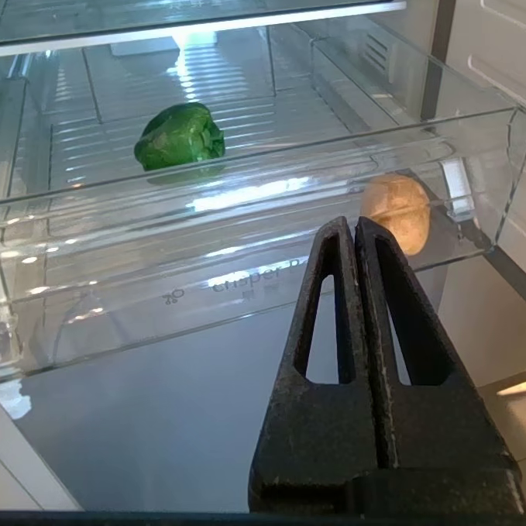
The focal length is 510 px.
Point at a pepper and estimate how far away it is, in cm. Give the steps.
Pixel: (179, 137)
Edge pixels: (136, 142), (218, 127)
Apparent span = sqrt((218 - 136)^2 + (142 - 127)^2) = 83 px
True span: about 8.5 cm
Depth = focal length * true span / apparent span = 510 * 8.5 / 83 = 52.2 cm
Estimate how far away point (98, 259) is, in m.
0.344
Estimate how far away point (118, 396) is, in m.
0.663
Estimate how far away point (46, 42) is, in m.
0.453
